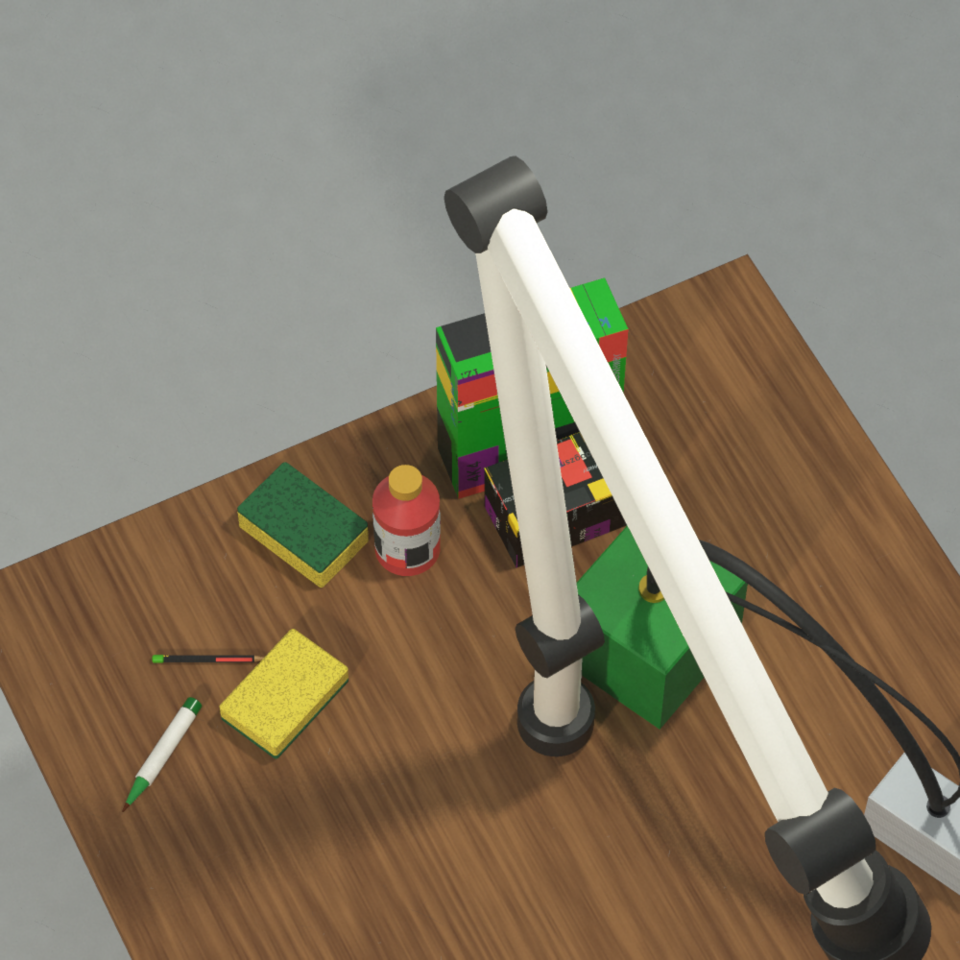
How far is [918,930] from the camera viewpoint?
2414 millimetres

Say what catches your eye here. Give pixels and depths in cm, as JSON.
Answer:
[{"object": "sponge", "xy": [284, 693], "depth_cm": 300.2}, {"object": "marker", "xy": [164, 749], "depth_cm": 298.5}]

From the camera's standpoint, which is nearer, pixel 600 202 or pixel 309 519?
pixel 309 519

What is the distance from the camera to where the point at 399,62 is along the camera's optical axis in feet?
14.322

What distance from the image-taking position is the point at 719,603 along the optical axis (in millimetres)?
2363

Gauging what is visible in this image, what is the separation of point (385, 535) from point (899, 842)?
0.539 meters

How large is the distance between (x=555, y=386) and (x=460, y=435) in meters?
0.098

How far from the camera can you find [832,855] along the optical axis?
7.555ft

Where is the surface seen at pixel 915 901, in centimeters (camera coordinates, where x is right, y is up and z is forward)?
(31.5, -30.6, 241.7)

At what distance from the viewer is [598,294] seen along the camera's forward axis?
3003 millimetres

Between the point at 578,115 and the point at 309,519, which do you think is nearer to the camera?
the point at 309,519

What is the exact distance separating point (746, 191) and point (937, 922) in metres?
1.542

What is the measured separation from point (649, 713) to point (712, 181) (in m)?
1.406

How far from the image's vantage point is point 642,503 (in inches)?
93.88

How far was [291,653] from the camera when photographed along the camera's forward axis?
3.023 m

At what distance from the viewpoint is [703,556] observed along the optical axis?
7.806 ft

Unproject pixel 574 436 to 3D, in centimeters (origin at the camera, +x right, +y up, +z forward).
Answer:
(8.8, 4.0, 309.0)
